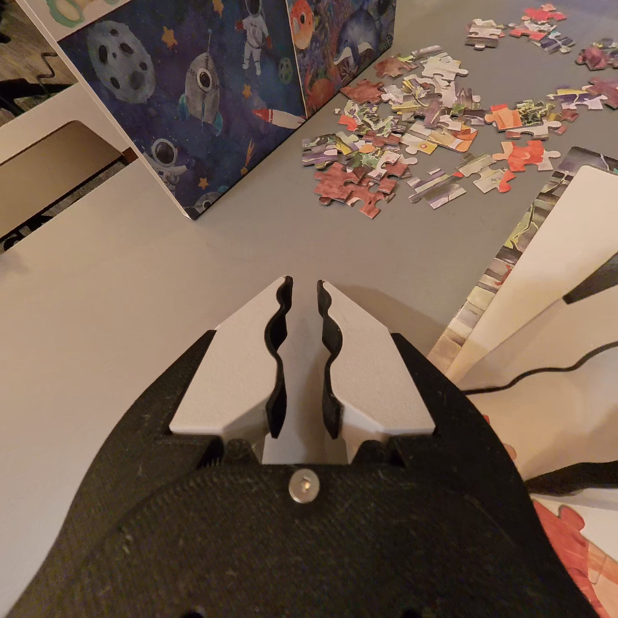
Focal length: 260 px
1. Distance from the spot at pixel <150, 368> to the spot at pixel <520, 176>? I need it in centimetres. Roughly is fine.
31cm
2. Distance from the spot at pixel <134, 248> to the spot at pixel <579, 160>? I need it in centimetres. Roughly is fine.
36cm
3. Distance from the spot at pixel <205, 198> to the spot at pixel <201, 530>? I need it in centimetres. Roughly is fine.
22cm
